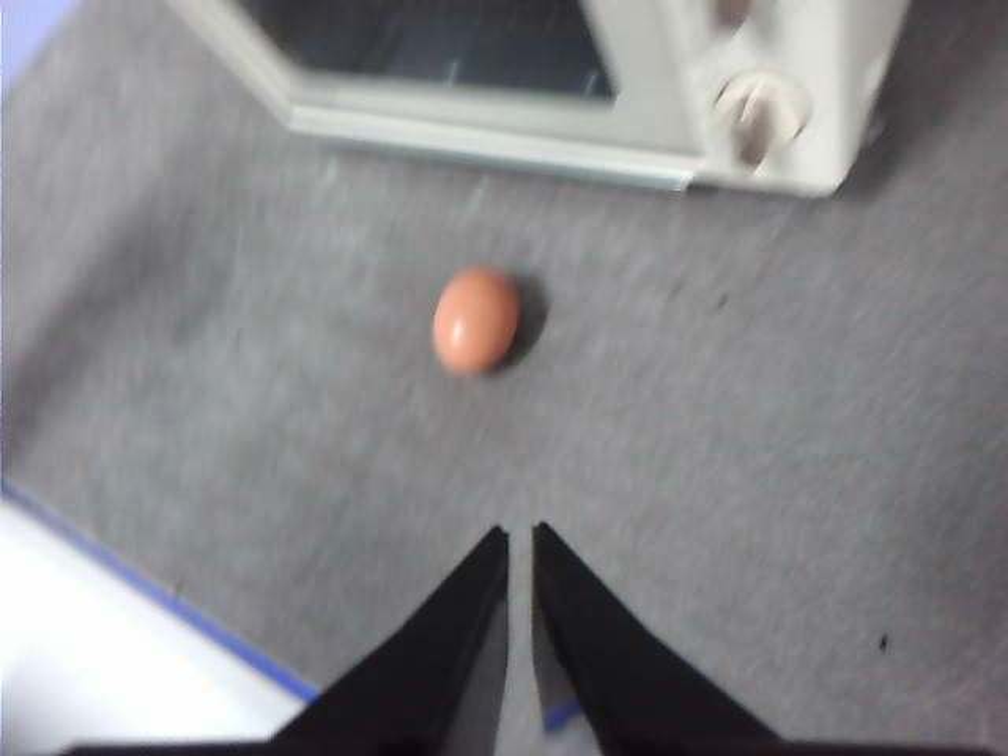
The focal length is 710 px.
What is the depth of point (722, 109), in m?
0.303
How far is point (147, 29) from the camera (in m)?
0.665
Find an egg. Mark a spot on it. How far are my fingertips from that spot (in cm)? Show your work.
Where the fingertips would meet: pixel (522, 546), depth: about 12.3 cm
Egg: pixel (476, 322), depth: about 35.9 cm
Ahead = object depth - fingertip depth = 35.9 - 12.3 = 23.6 cm
Right of the fingertips: about -2.1 cm
Down from the fingertips: about -5.7 cm
Straight-line distance = sqrt(ahead^2 + right^2 + down^2) = sqrt(23.6^2 + (-2.1)^2 + (-5.7)^2) = 24.4 cm
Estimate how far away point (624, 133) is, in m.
0.355
